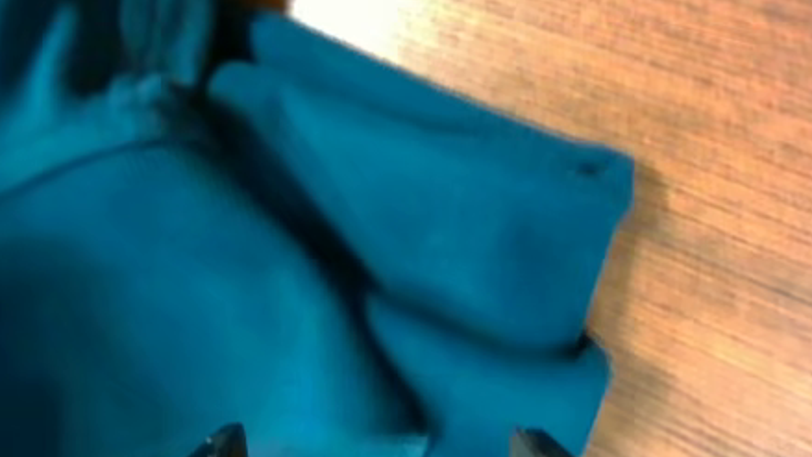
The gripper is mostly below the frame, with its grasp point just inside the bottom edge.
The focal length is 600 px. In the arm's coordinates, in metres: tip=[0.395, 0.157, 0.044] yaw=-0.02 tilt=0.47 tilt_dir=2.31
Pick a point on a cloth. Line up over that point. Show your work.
Cloth: pixel (169, 228)
Going straight down, the gripper lands at: (456, 372)
Error right in the image ~ -0.070 m
Error up in the image ~ 0.032 m
Image right, in the arm's axes = (cos(yaw), sin(yaw)) = (cos(-0.02), sin(-0.02)) = (1.000, -0.020)
Image up, in the arm's axes = (-sin(yaw), cos(yaw)) = (0.020, 1.000)
Move = error right * image right + error up * image up = -0.070 * (1.000, -0.020) + 0.032 * (0.020, 1.000) = (-0.069, 0.033) m
New position = tip + move = (0.395, 0.157) + (-0.069, 0.033) = (0.326, 0.190) m
Length of the move = sqrt((-0.069)**2 + 0.033**2) = 0.076 m
Lined up to begin with (within 0.02 m)? 0.076 >= 0.02, so no
